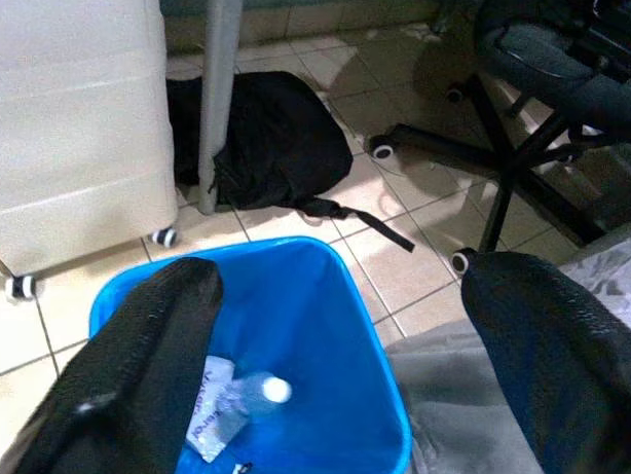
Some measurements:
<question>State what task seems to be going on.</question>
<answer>The gripper seems to be putting trash into a blue bin or taking it out.</answer>
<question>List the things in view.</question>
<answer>Blue bin, plastic bottle, wrapper, black bag, swivel chair base, white wheeled unit, metal leg, grey material, tiled floor, gripper fingers.</answer>
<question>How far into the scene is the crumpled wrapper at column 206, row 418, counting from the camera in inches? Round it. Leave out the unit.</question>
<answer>22</answer>
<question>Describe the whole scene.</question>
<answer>A blue bin holding a clear plastic bottle and a whitish wrapper sits on a tiled floor, with two dark gripper fingers reaching in from the sides of the view. Behind it are a white wheeled cabinet or container, a metal leg and a black bag. The base of a black swivel chair is at the upper right, and grey fabric or sheeting is at the lower right.</answer>
